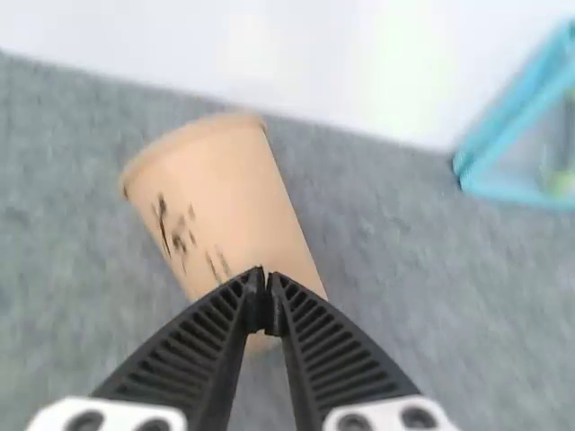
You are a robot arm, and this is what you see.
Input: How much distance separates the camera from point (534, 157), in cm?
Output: 34.0
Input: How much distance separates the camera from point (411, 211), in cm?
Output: 28.7
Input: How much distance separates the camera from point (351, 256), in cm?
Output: 25.1
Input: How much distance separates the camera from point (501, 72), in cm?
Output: 28.8
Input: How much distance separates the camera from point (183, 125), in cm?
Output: 25.2
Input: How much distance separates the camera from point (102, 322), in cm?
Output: 18.6
